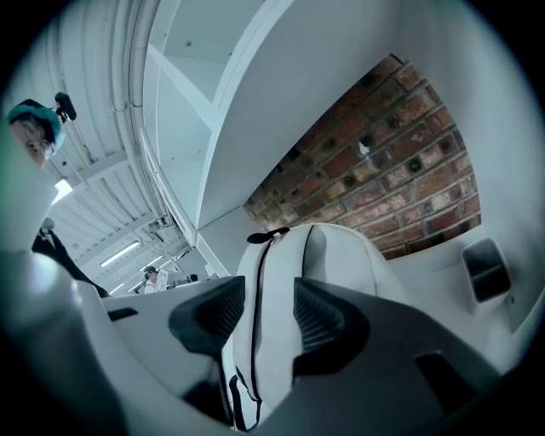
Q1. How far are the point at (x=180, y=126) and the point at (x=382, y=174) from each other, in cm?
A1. 63.3 cm

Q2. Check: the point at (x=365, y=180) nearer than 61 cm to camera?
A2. Yes

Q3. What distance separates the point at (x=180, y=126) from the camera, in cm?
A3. 33.4 cm

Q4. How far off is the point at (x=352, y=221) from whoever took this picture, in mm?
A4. 379 mm

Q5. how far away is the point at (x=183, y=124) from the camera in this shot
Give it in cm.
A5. 33.9 cm

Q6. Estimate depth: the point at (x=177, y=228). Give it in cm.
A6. 333.5 cm

